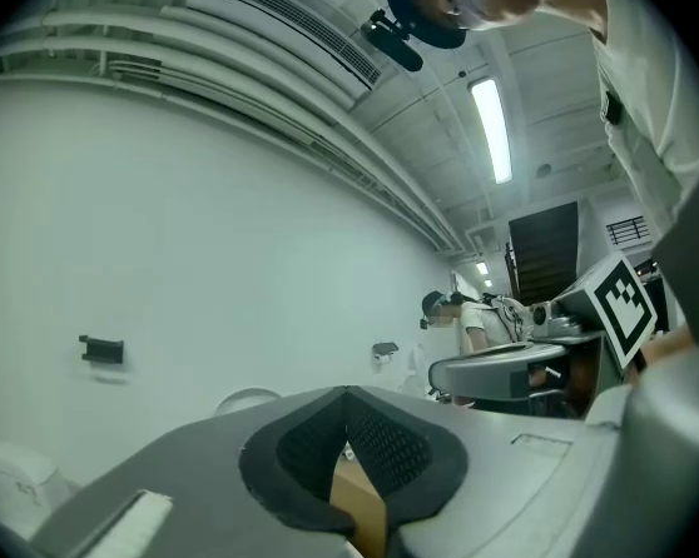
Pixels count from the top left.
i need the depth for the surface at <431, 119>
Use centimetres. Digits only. 132.8
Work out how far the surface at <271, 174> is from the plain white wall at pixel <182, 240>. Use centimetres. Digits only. 74.5
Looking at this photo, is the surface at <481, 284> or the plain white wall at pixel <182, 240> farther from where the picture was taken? surface at <481, 284>
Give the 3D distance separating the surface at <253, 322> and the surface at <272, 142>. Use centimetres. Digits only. 123.4
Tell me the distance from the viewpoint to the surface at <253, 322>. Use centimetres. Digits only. 86.9
